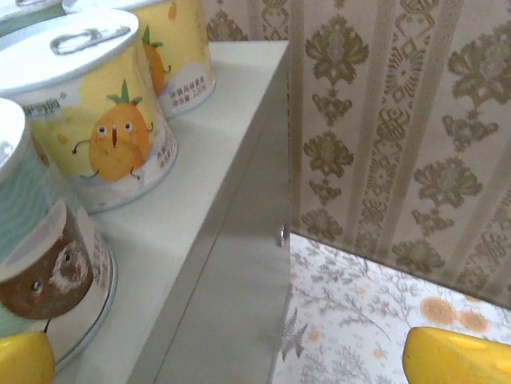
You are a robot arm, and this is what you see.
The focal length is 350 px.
(1) what in-plane offset gets the end effector aligned with the yellow can at [70, 68] in the wrist cam view
Use a full sentence.
Solution: The planar move that aligns the end effector with the yellow can at [70, 68] is 2.1 in left and 2.6 in up.
(2) Would a 5.5 in advance of the TCP along its approach vector fall short of the yellow can at [70, 68]?
Solution: no
